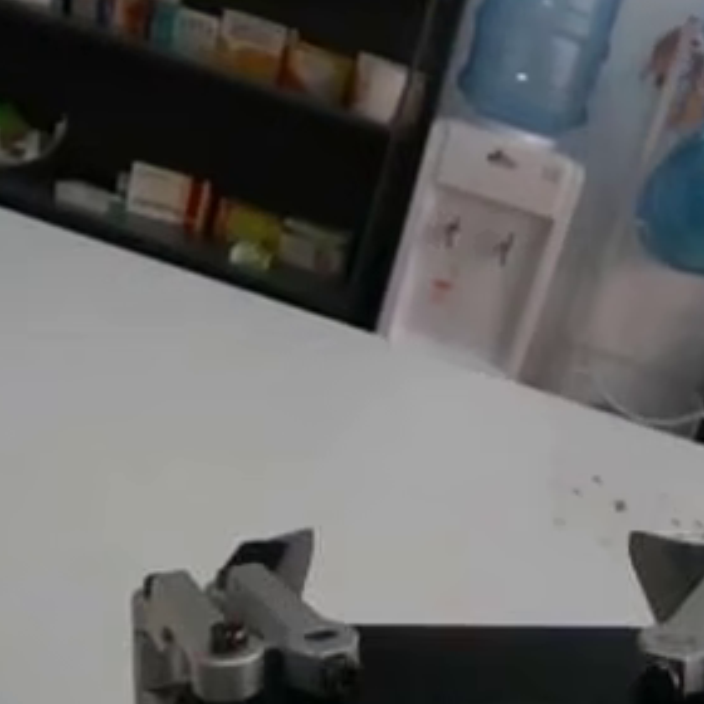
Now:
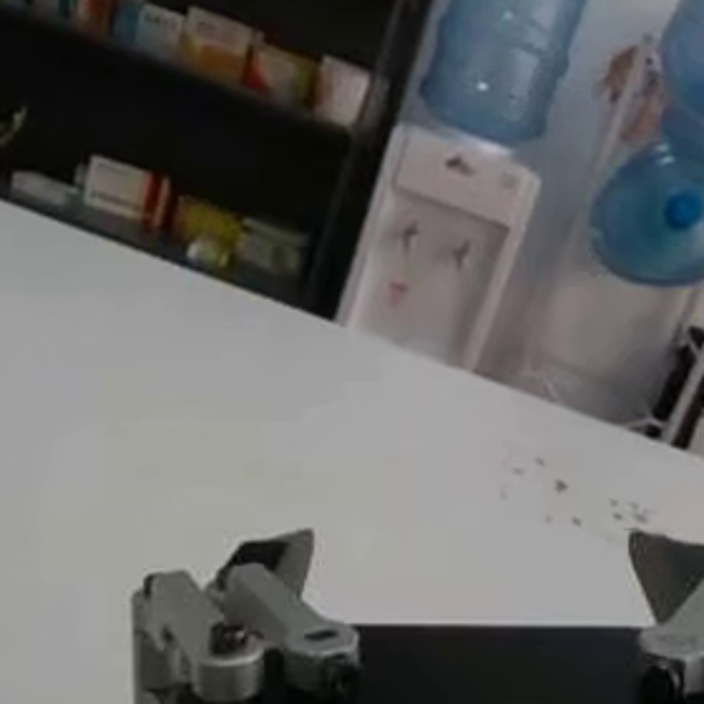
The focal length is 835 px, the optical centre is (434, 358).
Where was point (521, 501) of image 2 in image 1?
[577, 525]
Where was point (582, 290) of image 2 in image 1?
[629, 281]
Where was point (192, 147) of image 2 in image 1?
[231, 149]
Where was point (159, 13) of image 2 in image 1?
[194, 17]
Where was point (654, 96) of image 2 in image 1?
[701, 80]
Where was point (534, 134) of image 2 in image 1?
[576, 124]
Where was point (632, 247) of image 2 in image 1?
[680, 236]
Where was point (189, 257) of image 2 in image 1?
[230, 261]
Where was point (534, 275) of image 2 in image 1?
[579, 267]
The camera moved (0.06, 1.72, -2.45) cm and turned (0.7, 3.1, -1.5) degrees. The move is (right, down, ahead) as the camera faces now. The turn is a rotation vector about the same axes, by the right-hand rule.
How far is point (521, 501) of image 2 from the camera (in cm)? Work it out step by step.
Same point in image 1: (577, 525)
Lens distortion: small
With the camera's turn undone = (577, 525) rotated by (-0.7, -3.1, 1.5) degrees = (527, 537)
Shift in y = 537 - 501 = 36 px
Pixels from centre = 537 - 358 = 179 px
Depth = (focal length × move down - pixels from centre × move ahead) / shift = (835 × 1.72 - 179 × (-2.45)) / 36 = (1436.2 - (-438.55)) / 36 = 1874.75 / 36 = 52.1 cm
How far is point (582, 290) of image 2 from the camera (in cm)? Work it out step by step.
Same point in image 1: (629, 281)
Lens distortion: small
With the camera's turn undone = (629, 281) rotated by (-0.7, -3.1, 1.5) degrees = (584, 297)
Shift in y = 297 - 290 = 7 px, too small to triangulate
Depth ≈ 193.7 cm
